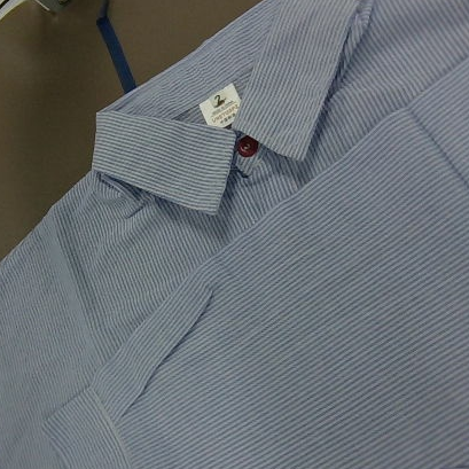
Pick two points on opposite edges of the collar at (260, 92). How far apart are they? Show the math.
Real span ≈ 15.5 cm
Opposite edges: (132, 184), (346, 32)
Span in the image = √((346 − 132)² + (184 − 32)²) = 262 px
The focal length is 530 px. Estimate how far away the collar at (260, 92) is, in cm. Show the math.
Distance = focal length × real span / span in the image = 530 × 15.5 / 262 = 31.4 cm
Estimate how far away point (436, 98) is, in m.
0.28
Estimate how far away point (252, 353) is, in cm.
30.3
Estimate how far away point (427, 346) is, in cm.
26.5
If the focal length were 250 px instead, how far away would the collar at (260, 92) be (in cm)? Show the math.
Distance = focal length × real span / span in the image = 250 × 15.5 / 262 = 14.8 cm
